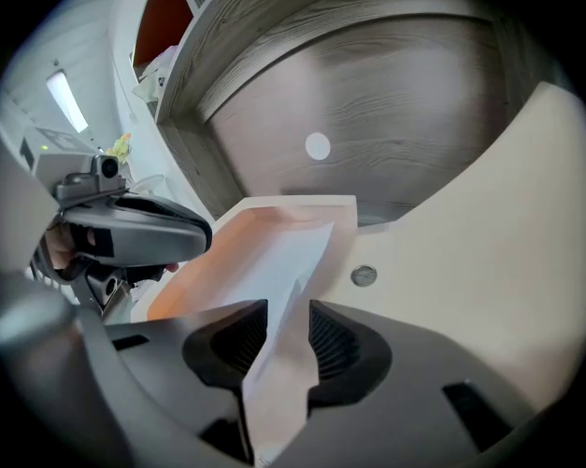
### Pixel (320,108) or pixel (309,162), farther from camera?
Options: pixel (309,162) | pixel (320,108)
pixel (309,162)

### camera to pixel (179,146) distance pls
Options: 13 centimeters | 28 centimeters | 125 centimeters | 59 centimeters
28 centimeters

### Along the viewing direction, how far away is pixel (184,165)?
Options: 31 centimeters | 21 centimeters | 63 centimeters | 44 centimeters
31 centimeters

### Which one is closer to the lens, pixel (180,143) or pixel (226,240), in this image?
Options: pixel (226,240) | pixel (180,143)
pixel (226,240)

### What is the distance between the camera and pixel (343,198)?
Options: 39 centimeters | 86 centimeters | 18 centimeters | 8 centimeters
18 centimeters

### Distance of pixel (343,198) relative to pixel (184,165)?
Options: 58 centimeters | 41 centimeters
41 centimeters

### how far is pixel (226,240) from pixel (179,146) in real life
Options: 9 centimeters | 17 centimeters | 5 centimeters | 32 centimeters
32 centimeters

